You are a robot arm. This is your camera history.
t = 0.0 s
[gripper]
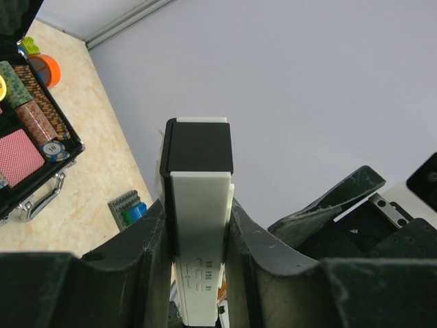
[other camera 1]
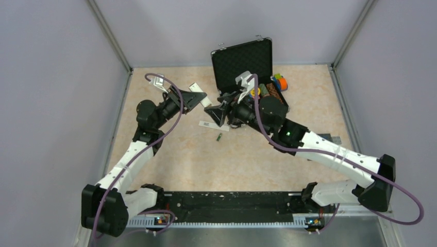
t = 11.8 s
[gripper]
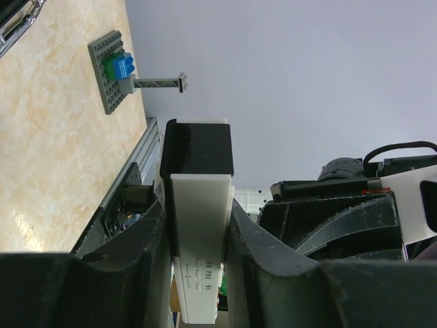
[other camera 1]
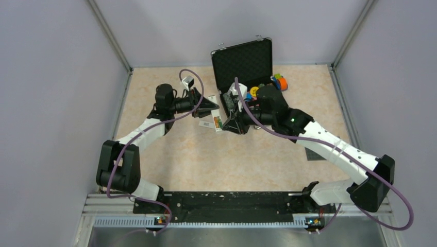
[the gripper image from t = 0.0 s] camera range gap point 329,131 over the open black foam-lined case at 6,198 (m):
0.438
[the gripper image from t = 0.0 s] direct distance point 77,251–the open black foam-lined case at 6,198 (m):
0.165
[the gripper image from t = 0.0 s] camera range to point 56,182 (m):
0.483
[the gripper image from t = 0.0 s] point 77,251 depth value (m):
0.487
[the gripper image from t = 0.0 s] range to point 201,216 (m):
0.104
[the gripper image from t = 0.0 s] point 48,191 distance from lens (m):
0.471
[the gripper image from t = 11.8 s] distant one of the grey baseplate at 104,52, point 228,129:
grey baseplate at 104,52
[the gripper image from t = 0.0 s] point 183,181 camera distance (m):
0.092
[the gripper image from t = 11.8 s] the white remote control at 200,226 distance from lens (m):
0.108
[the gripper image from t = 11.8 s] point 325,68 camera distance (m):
0.747
